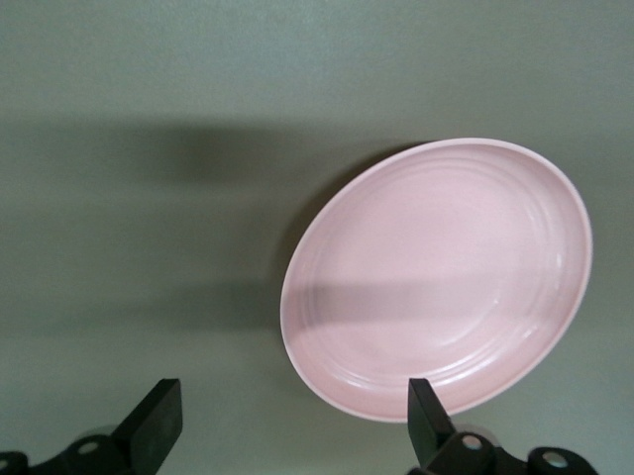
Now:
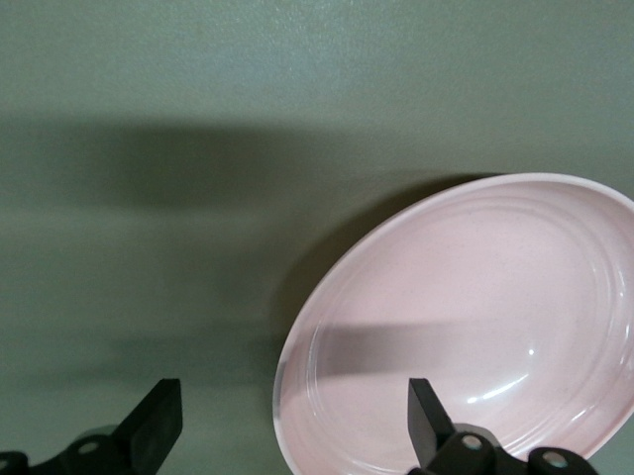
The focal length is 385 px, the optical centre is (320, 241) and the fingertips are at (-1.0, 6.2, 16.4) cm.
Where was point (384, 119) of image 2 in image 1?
[357, 101]
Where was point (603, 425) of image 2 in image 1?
[548, 335]
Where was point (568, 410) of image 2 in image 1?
[521, 326]
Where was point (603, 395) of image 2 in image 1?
[548, 310]
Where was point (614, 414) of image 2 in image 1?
[556, 326]
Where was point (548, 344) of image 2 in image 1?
[501, 277]
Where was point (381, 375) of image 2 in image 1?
[367, 322]
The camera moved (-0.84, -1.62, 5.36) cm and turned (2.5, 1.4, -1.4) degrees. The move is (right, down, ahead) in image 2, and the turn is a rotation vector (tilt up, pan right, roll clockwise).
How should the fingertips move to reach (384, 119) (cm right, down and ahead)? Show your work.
Match in image 1: (357, 101)
Lens distortion: small
With the camera's turn undone = (357, 101) rotated by (-2.5, -1.4, 1.4) degrees = (350, 121)
Parallax in x = 350 − 384 = -34 px
Pixels from centre = 350 − 320 = 30 px
Depth = (focal length × move right − pixels from centre × move ahead) / parallax = (385 × (-0.84) − 30 × 5.36) / (-34) = (-323.4 − 160.8) / (-34) = -484.2 / (-34) = 14.2 cm
Right of the camera = (x − centre x) × depth / focal length = (384 − 320) × 14.2 / 385 = 2.4 cm
Down from the camera = (y − centre y) × depth / focal length = (119 − 241) × 14.2 / 385 = -4.5 cm
Offset = (right, down, depth) − fingertips = (2.4, -4.5, 14.2) − (-1.0, 6.2, 16.4) = (3.4, -10.7, -2.2) cm
Between the fingers? no
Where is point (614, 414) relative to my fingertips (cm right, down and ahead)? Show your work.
Match in image 1: (556, 326)
Lens distortion: small
With the camera's turn undone = (556, 326) rotated by (-2.5, -1.4, 1.4) degrees = (543, 348)
Parallax in x = 543 − 614 = -71 px
Pixels from centre = 543 − 320 = 223 px
Depth = (focal length × move right − pixels from centre × move ahead) / parallax = (385 × (-0.84) − 223 × 5.36) / (-71) = (-323.4 − 1195.28) / (-71) = -1518.68 / (-71) = 21.4 cm
Right of the camera ≈ 16.5 cm
Down from the camera ≈ 9.7 cm
Offset = (right, down, depth) − fingertips = (16.5, 9.7, 21.4) − (-1.0, 6.2, 16.4) = (17.5, 3.5, 5.0) cm
Between the fingers? no
